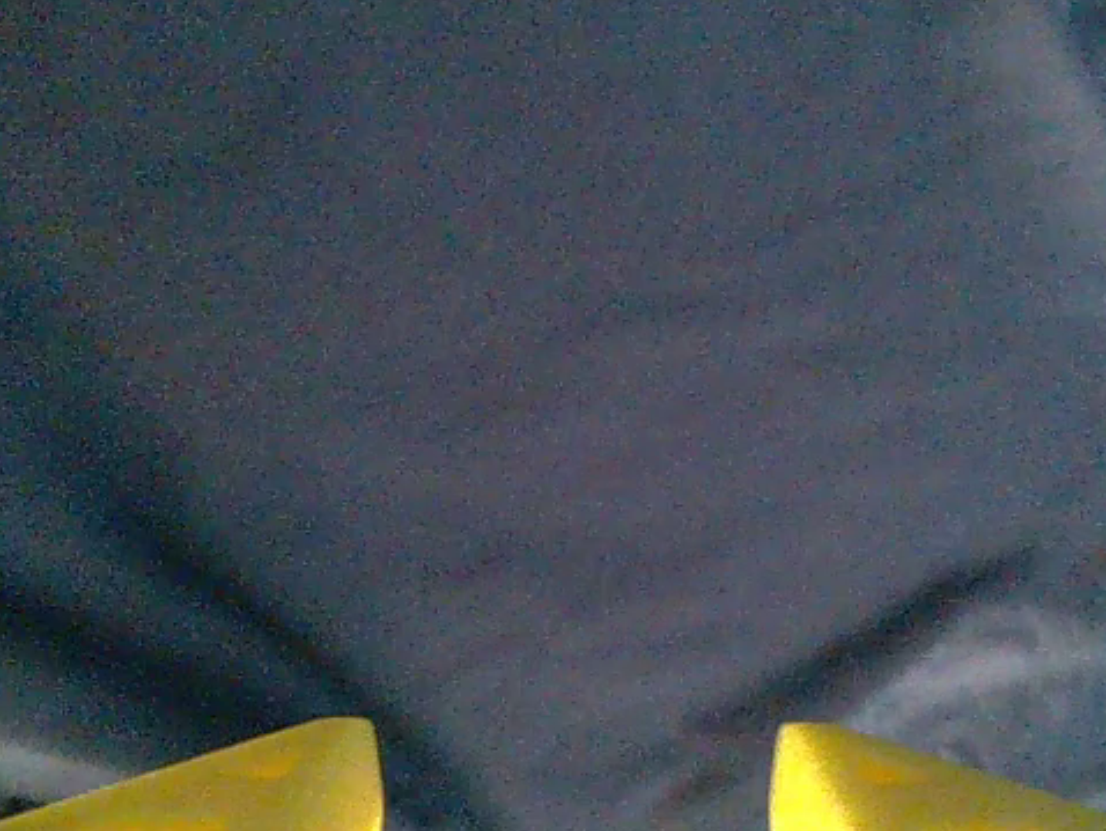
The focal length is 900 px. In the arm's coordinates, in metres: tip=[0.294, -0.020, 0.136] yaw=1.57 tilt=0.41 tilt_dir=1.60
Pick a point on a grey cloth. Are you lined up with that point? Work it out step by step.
Grey cloth: pixel (586, 334)
Spot straight below the gripper: (348, 354)
Error right in the image ≈ 0.057 m
Error up in the image ≈ -0.003 m
Image right, in the arm's axes = (cos(yaw), sin(yaw)) = (cos(1.57), sin(1.57)) = (0.001, 1.000)
Image up, in the arm's axes = (-sin(yaw), cos(yaw)) = (-1.000, 0.001)
Move = error right × image right + error up × image up = 0.057 × (0.001, 1.000) + (-0.003) × (-1.000, 0.001) = (0.003, 0.057) m
Target = tip + move = (0.294, -0.020) + (0.003, 0.057) = (0.297, 0.037) m
Distance to move = √(0.003² + 0.057²) = 0.057 m
Lined up (within 0.02 m)? 0.057 ≥ 0.02, so no
